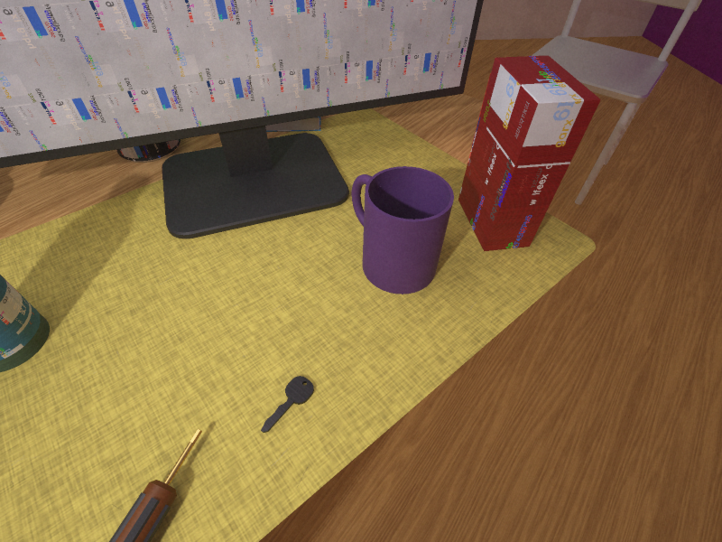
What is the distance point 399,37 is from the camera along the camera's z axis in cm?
44.7

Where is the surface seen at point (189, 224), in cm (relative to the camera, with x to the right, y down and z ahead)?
(-19.6, -5.3, 44.8)

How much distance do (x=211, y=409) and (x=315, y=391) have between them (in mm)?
84

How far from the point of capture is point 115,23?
1.146ft

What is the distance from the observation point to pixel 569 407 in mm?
1075

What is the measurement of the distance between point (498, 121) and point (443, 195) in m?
0.09

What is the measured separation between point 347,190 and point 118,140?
0.26 meters

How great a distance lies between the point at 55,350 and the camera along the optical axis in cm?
35.0

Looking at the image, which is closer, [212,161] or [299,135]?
[212,161]

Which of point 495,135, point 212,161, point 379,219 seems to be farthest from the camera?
point 212,161

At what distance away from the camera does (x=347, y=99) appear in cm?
47.8

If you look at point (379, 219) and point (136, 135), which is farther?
point (136, 135)

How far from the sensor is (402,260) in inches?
14.30

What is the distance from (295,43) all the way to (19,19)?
0.764ft

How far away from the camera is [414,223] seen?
1.078ft

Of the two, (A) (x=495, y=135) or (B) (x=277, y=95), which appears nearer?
(A) (x=495, y=135)

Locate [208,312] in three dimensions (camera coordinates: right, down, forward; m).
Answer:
(-0.148, 0.040, 0.381)

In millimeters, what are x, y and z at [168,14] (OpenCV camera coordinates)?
(-175, -233, 358)

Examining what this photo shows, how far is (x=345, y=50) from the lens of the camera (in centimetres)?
43.6

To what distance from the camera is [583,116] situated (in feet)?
1.09

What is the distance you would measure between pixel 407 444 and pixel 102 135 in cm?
91.6

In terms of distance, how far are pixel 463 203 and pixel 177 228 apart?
1.108 ft

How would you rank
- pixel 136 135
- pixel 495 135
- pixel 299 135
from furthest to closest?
pixel 299 135 > pixel 136 135 > pixel 495 135
